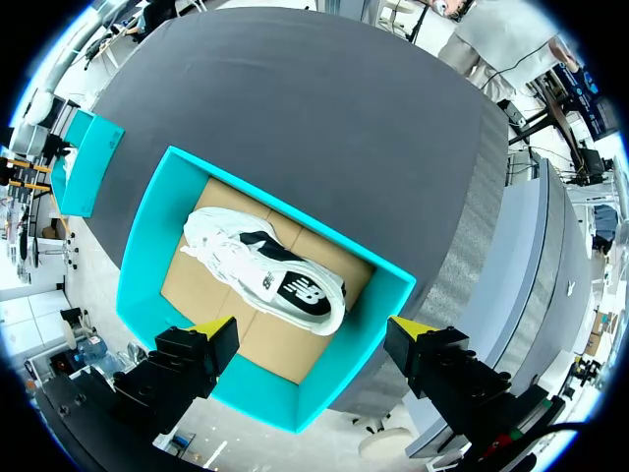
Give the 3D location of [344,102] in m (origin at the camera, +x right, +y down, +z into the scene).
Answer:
(0.065, -0.288, 0.360)

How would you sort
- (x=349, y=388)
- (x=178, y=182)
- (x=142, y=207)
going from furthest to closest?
(x=349, y=388) → (x=178, y=182) → (x=142, y=207)

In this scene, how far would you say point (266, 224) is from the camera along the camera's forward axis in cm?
33.1

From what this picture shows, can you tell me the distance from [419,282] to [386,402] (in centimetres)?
30.4

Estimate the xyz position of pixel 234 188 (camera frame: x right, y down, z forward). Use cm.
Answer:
(-14.4, -9.6, 35.3)

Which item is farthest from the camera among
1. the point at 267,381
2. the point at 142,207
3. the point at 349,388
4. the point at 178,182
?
the point at 349,388

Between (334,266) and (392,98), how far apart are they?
38.8cm

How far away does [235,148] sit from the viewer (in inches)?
14.23

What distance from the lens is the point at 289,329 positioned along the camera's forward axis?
35.5 cm

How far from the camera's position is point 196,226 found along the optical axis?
0.959ft

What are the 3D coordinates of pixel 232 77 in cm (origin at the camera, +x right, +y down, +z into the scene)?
(-19.7, -40.0, 36.2)

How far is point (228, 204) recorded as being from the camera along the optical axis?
1.166ft

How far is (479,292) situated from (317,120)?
52.2 centimetres

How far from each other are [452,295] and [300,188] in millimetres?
381

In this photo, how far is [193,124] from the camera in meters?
0.363

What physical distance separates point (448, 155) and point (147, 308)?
699 millimetres

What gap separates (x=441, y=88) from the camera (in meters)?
0.359

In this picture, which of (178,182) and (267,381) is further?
(267,381)

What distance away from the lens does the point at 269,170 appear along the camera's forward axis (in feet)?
1.184

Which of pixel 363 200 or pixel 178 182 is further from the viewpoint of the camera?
pixel 363 200

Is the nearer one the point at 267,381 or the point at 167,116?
the point at 267,381

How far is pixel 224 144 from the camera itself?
1.187 ft

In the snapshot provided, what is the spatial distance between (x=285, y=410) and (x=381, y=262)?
0.292 meters
